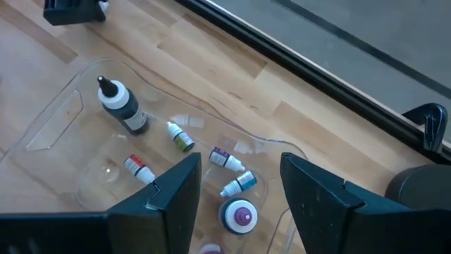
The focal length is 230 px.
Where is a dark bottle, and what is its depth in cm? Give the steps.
Pixel: (116, 97)
Edge pixels: (112, 115), (132, 93)
Size in the image = sqrt((132 - 112)**2 + (115 - 93)**2) = 30 px
Actual size ~ 3.2 cm
Depth = focal length * actual size / size in the image = 230 * 3.2 / 30 = 24.5 cm
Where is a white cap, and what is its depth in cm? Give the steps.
Pixel: (234, 165)
Edge pixels: (227, 160), (244, 170)
Size in the image = sqrt((244 - 227)**2 + (170 - 160)**2) = 20 px
Actual size ~ 2.6 cm
Depth = focal length * actual size / size in the image = 230 * 2.6 / 20 = 29.9 cm
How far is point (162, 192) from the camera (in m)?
0.068
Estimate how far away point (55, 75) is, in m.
0.348
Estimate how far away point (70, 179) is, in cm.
29.7
